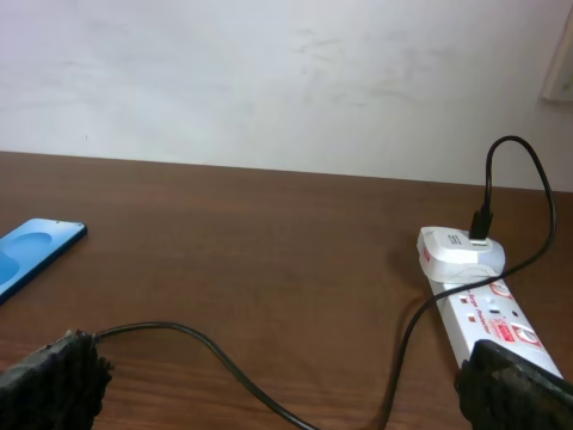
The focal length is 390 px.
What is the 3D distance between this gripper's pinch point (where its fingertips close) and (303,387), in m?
0.207

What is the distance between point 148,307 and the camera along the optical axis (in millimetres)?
343

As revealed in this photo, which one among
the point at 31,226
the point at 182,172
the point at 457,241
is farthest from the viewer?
the point at 182,172

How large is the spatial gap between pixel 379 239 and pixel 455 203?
6.73 inches

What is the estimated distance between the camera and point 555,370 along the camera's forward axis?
278mm

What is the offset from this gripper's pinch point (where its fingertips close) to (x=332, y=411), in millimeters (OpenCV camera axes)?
(32, 100, 170)

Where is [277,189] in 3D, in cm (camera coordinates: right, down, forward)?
(-1.3, -3.7, 56.9)

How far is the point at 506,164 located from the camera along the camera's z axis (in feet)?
1.974

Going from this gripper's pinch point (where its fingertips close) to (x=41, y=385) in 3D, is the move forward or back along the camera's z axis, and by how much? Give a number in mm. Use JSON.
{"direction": "back", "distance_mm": 22}

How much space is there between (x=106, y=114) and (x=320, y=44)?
0.345 metres

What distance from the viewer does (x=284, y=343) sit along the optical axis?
12.42 inches

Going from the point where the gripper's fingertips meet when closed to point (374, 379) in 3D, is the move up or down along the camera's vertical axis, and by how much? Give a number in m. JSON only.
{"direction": "down", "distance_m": 0.089}

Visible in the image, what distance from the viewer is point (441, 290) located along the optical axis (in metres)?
0.353

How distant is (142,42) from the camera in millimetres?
549

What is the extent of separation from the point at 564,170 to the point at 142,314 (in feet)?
2.088

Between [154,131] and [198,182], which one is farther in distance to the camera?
[154,131]

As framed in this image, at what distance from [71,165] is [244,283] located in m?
0.405

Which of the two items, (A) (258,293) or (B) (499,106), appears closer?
(A) (258,293)

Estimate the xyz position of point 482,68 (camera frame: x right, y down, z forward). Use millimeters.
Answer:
(273, -204, 536)

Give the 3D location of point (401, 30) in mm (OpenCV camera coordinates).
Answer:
(156, -249, 520)

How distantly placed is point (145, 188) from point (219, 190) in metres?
0.105

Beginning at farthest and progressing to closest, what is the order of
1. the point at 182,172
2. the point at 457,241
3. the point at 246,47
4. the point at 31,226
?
1. the point at 182,172
2. the point at 246,47
3. the point at 31,226
4. the point at 457,241

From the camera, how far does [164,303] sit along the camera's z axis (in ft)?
1.139

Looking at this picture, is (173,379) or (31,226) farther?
(31,226)

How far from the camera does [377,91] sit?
56.1 centimetres

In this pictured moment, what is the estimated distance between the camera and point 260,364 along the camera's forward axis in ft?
0.969

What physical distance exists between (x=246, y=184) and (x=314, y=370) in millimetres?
340
